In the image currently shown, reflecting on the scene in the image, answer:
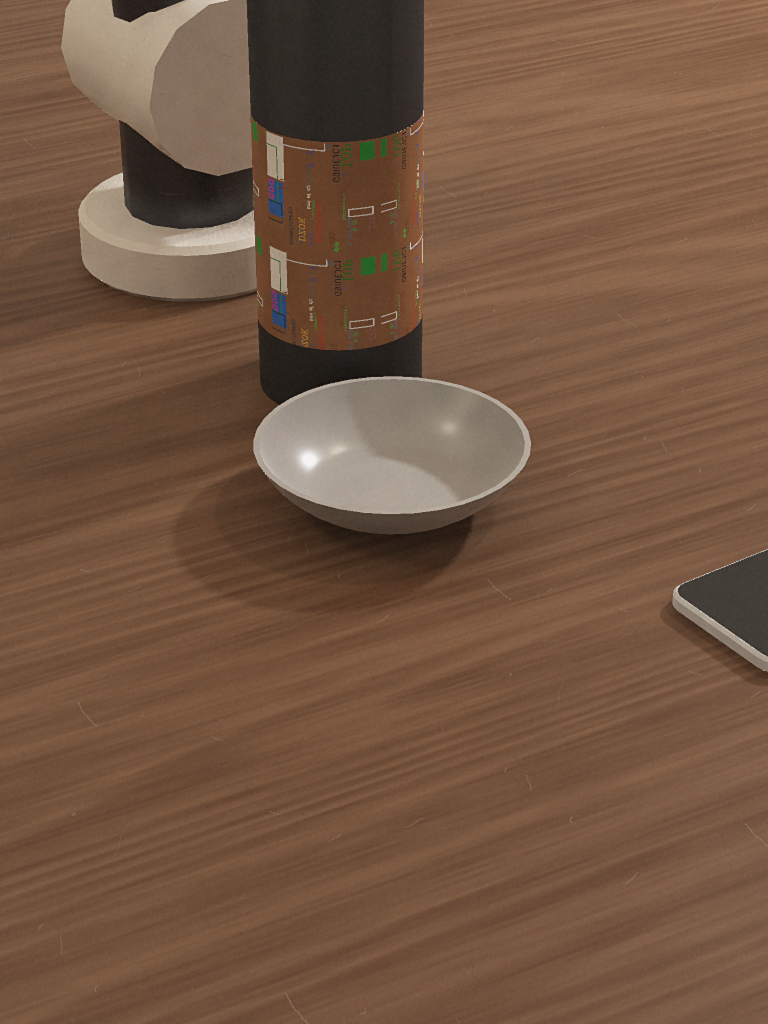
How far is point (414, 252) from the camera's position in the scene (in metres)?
1.194

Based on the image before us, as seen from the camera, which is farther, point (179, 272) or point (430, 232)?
point (430, 232)

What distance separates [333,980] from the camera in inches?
33.57

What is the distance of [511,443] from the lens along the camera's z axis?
1145 mm

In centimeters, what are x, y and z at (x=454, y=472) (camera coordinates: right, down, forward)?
(3.5, -2.0, 116.0)

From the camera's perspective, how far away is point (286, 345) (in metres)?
1.206

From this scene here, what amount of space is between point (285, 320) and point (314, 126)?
0.112m

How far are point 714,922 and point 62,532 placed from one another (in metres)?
0.399

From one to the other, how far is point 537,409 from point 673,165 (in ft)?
1.134

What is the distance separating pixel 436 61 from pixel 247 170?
36.9 centimetres

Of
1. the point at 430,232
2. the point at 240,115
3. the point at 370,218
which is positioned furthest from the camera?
the point at 430,232

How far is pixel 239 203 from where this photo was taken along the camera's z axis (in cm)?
134.5

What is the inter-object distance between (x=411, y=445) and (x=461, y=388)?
1.52 inches

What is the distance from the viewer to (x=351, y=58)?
1.115 m

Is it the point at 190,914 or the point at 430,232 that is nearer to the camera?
the point at 190,914

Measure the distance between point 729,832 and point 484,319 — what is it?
464mm

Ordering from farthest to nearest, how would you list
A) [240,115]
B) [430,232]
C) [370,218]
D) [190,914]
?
[430,232], [240,115], [370,218], [190,914]

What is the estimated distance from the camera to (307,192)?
1.153m

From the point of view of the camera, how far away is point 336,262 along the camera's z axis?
117.0cm

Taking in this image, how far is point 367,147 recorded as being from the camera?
3.744ft

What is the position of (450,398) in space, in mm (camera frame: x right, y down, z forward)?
(34, -58, 1180)

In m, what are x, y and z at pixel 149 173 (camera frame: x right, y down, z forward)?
(-0.135, -0.194, 1.326)
